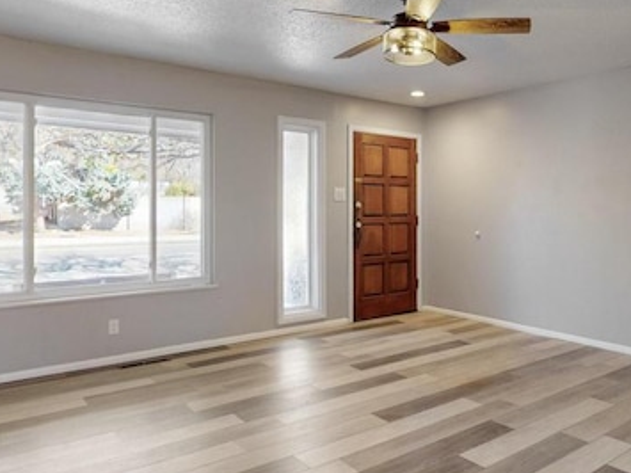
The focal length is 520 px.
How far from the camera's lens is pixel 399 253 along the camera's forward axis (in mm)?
6421

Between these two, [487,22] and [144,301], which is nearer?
[487,22]

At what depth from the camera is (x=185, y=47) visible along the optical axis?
4.02 m

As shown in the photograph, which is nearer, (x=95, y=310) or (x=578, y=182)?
(x=95, y=310)

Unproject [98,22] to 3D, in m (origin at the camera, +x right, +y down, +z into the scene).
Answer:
(-1.50, -1.49, 3.44)

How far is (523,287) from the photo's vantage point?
5631mm

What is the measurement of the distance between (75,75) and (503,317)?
4.86 m

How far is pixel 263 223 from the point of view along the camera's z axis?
5.17 meters

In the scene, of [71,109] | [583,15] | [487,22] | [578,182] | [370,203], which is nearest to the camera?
[487,22]

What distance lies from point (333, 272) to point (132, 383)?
257cm

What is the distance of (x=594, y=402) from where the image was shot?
11.9 feet

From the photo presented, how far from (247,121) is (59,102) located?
1718mm

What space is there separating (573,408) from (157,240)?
11.2 feet

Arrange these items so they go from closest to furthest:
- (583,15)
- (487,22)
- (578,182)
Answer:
(487,22) → (583,15) → (578,182)

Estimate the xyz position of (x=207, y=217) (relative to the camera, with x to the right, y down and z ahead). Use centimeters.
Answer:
(-102, -19, 485)

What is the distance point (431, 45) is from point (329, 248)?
3180 mm

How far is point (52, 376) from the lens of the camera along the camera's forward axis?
13.1 feet

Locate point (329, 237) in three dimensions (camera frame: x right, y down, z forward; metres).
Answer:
(0.15, 0.00, 5.74)

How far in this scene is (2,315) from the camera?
381 centimetres

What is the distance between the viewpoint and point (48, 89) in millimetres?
3915

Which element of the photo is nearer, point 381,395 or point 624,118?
point 381,395

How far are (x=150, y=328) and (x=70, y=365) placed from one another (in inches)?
26.9

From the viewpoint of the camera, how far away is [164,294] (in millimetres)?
4597
